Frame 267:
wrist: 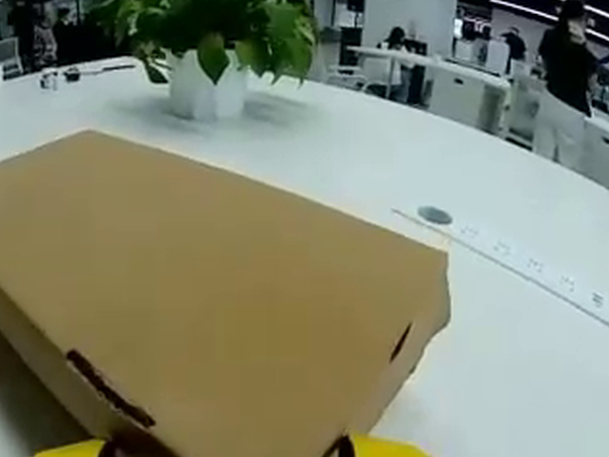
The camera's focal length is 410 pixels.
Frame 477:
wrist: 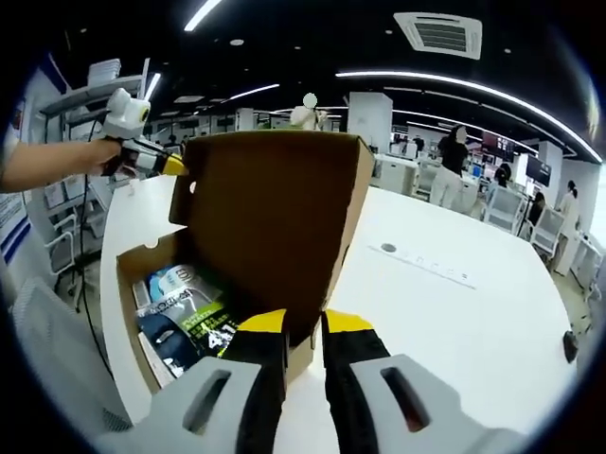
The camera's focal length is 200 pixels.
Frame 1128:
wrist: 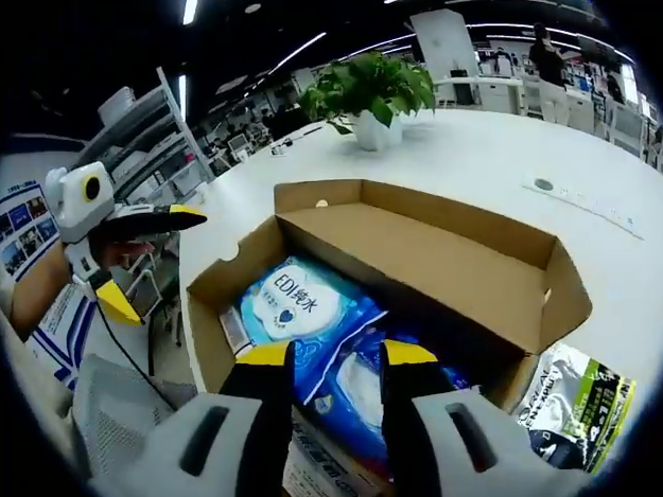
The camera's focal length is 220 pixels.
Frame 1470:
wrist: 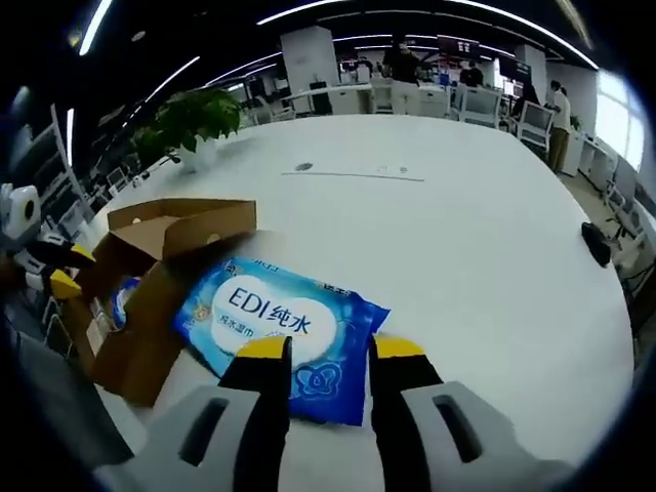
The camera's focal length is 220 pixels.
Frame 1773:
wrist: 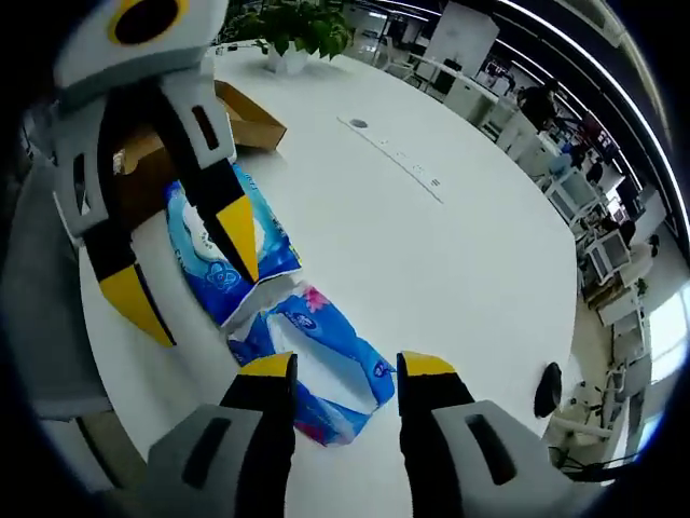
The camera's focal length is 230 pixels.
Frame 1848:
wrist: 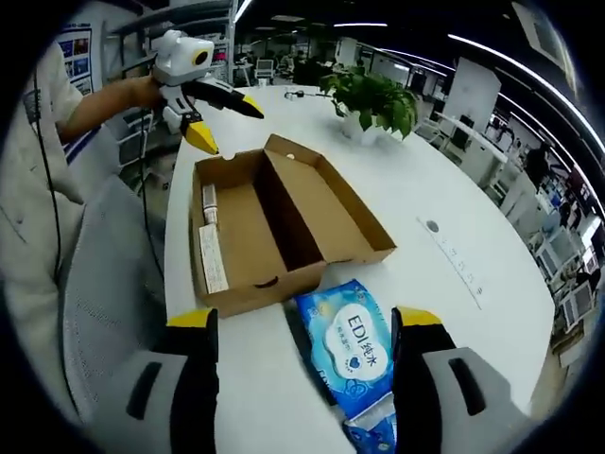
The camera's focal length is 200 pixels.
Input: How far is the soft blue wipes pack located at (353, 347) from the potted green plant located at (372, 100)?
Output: ~25.9 inches
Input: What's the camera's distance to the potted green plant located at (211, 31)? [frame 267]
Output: ~22.3 inches
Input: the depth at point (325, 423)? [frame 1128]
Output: ~4.5 inches
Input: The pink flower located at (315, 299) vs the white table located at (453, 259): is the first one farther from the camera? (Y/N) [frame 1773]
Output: N
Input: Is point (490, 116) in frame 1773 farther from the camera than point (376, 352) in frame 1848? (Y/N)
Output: Y
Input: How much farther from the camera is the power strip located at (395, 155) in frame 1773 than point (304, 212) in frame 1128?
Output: 4.6 inches
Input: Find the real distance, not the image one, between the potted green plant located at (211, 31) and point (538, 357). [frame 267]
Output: ~23.3 inches
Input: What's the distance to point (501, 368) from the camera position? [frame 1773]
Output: ~9.3 inches
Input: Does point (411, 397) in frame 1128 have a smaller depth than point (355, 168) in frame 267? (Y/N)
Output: Y
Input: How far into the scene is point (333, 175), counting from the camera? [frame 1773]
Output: ~13.1 inches
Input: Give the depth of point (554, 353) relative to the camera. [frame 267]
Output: ~10.8 inches
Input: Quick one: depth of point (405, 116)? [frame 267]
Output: ~35.1 inches
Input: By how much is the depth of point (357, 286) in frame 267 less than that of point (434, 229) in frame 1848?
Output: 10.7 inches
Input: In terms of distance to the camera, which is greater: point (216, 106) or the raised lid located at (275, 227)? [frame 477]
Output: point (216, 106)
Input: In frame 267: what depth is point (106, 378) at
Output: ~4.0 inches
